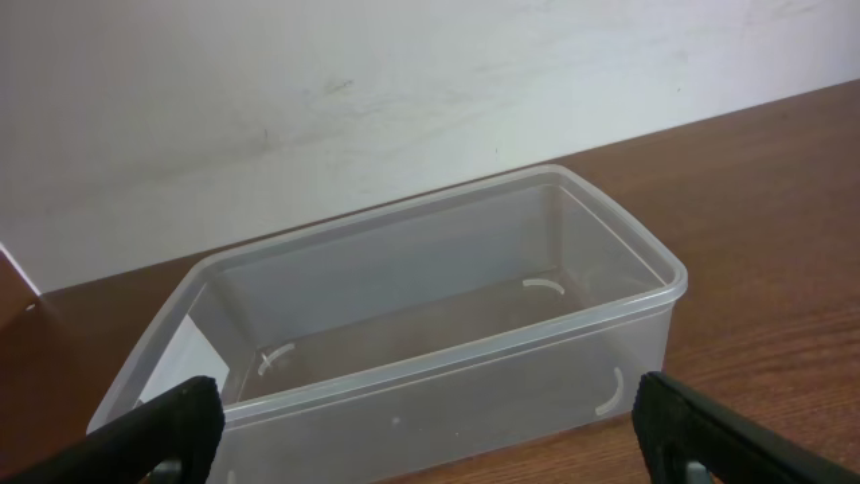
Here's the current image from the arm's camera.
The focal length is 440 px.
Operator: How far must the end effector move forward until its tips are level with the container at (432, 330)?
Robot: It's 23.3 centimeters.
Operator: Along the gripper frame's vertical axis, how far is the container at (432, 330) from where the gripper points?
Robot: The gripper should go 15.9 centimeters down.
